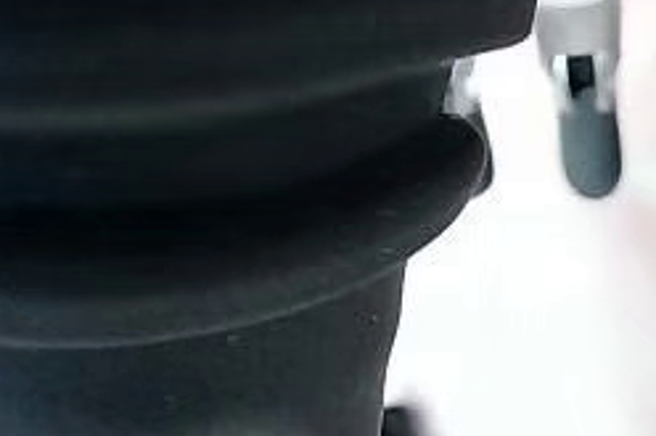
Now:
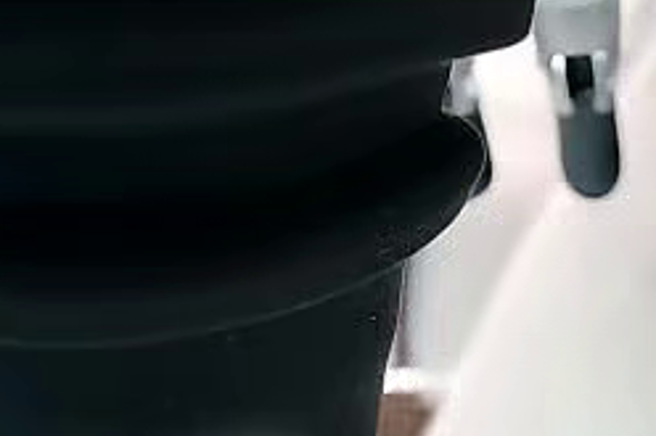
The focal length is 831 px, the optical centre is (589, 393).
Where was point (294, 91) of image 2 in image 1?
on the gripper
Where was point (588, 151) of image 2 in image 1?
on the gripper
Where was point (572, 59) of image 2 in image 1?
on the gripper
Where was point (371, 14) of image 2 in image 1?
on the gripper
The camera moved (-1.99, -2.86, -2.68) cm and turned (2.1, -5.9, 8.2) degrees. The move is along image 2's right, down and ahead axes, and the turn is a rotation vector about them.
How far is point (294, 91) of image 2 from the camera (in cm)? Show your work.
In image 1: it moves with the camera, so can't triangulate
Estimated depth ~ 5.2 cm
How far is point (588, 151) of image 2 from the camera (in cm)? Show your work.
In image 1: it moves with the camera, so can't triangulate
Estimated depth ~ 16.2 cm
